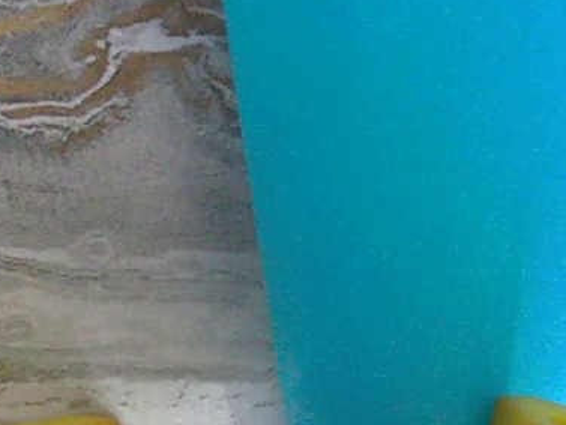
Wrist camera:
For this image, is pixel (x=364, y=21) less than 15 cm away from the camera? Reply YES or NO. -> YES.
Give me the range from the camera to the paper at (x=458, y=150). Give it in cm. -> The estimated depth of the paper at (x=458, y=150) from the camera is 7.3 cm.
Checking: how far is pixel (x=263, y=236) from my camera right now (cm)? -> From the lens, pixel (x=263, y=236) is about 7.5 cm away.
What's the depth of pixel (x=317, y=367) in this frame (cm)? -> The z-distance from the camera to pixel (x=317, y=367) is 8.3 cm.
